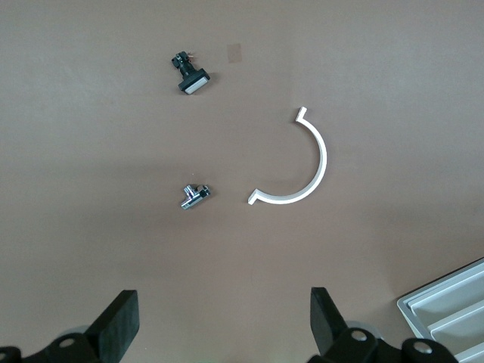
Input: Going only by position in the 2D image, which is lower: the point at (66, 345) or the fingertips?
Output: In the 2D image, the point at (66, 345) appears lower than the fingertips.
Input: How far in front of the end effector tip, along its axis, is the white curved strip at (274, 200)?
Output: Around 37.3 cm to go.
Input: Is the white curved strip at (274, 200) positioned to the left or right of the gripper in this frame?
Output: Right, judging by the image.
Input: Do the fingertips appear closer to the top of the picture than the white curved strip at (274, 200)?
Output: No.
